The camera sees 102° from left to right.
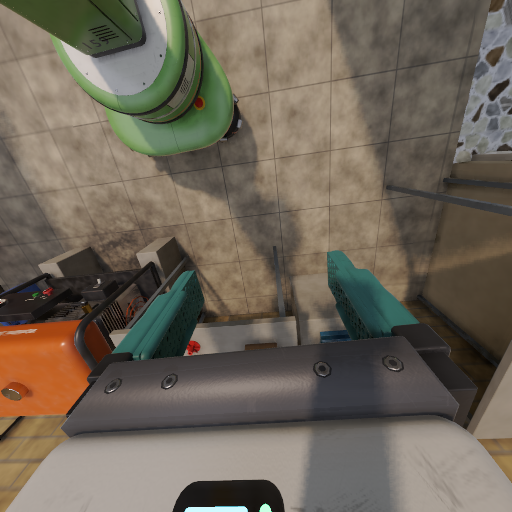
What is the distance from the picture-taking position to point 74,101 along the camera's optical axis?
1.06 m

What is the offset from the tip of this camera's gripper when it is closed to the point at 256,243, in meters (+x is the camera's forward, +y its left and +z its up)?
(1.192, 0.001, 0.098)

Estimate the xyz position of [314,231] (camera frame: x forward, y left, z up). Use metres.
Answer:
(1.296, -0.369, 0.155)

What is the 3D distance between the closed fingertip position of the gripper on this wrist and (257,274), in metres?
1.29

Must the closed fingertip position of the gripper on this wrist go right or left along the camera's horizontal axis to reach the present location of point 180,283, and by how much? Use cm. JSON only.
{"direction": "left", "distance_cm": 5.4}

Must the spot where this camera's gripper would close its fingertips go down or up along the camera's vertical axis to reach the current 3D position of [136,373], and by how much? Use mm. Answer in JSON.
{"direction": "down", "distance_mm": 20}

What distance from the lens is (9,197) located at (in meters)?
1.28

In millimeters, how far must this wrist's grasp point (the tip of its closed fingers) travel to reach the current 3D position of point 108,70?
842

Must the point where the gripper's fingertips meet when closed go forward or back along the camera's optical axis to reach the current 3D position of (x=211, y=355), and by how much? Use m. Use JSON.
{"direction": "back", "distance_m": 0.088}

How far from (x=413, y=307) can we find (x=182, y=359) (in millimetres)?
1777

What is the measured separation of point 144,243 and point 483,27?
2016mm

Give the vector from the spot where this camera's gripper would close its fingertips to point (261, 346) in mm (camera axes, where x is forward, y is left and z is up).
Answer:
(537, -14, -288)

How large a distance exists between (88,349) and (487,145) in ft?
6.64

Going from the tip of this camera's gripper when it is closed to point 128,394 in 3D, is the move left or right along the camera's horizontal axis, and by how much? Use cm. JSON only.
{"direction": "left", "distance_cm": 4.0}

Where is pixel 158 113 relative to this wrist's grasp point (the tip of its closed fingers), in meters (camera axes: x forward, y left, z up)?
(0.560, 0.343, 0.510)

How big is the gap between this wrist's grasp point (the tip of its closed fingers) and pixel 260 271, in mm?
1280

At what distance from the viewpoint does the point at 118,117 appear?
33.82 inches

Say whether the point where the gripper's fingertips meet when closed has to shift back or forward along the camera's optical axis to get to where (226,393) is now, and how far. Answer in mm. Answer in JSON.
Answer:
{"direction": "back", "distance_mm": 99}

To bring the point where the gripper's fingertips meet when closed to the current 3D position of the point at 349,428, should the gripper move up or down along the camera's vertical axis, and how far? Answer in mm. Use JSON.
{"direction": "down", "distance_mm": 19}

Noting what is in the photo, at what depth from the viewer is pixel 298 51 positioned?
3.105 feet
